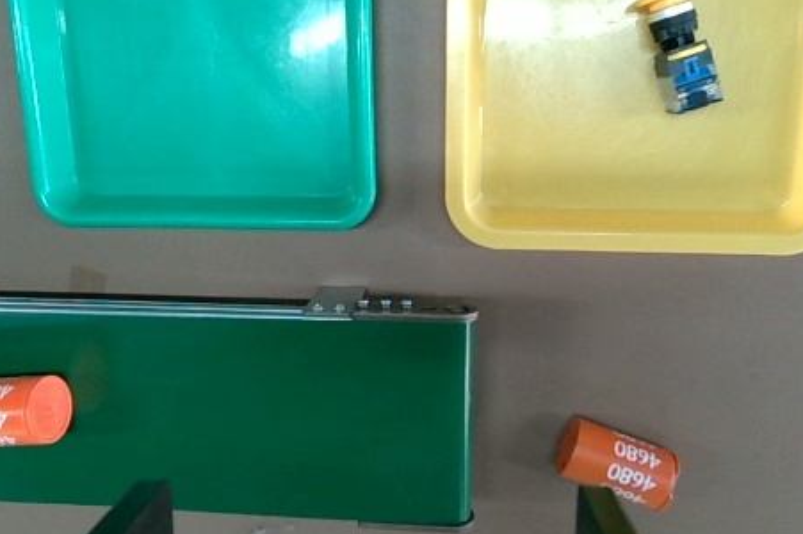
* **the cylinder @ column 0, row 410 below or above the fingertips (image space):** Above.
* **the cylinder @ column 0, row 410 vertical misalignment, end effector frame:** Down by 8.1 centimeters.
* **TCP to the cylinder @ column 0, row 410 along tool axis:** 29.2 centimeters.
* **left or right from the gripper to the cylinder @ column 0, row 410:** Left.
